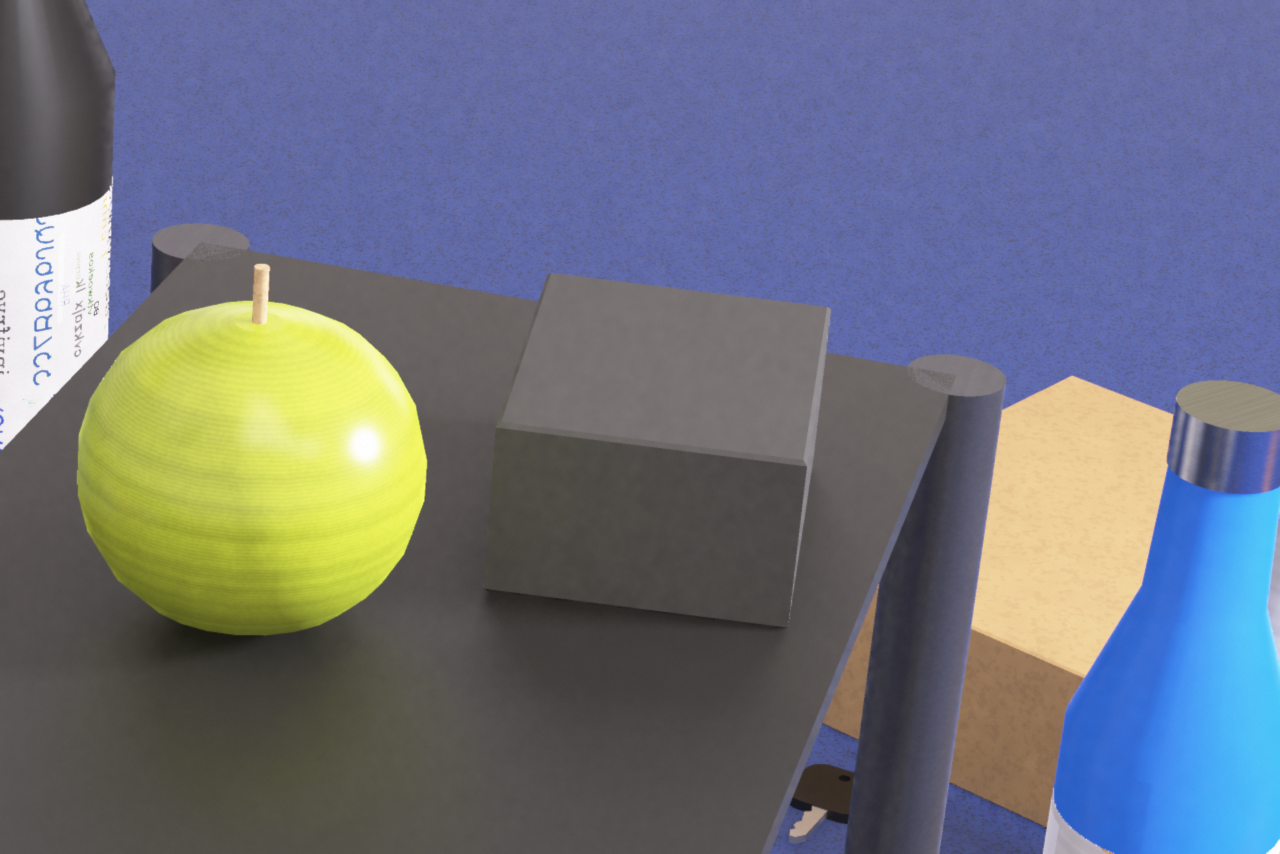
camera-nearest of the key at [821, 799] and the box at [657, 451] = the box
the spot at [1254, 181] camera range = 1733 millimetres
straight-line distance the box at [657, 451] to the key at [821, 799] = 541 millimetres
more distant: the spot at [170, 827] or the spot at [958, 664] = the spot at [958, 664]
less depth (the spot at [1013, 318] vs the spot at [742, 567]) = the spot at [742, 567]
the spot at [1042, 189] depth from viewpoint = 1700 millimetres
